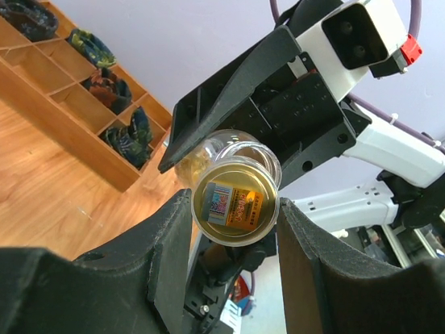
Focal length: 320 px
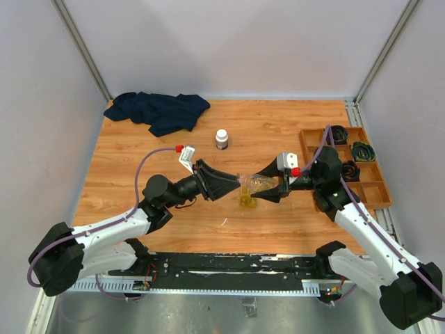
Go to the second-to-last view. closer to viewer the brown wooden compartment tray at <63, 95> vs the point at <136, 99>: brown wooden compartment tray at <63, 95>
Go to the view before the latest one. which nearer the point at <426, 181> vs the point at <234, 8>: point at <426, 181>
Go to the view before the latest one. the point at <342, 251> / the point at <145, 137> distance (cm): 47.8
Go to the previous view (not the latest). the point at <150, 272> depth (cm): 4.2
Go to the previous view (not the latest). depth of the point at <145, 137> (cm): 52.7
